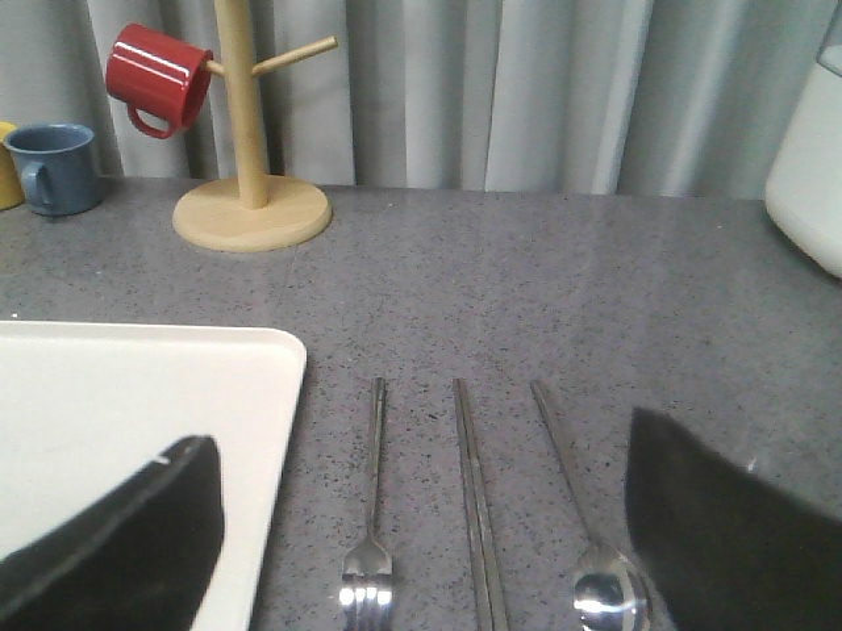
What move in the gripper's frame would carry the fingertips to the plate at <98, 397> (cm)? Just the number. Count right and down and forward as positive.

-21.0, 13.5, 27.1

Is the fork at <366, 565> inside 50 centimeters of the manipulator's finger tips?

Yes.

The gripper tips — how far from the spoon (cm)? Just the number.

25.3

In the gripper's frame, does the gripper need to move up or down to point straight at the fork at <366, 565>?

down

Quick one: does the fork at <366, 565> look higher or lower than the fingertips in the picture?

Lower.

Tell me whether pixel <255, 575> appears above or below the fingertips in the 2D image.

Below.

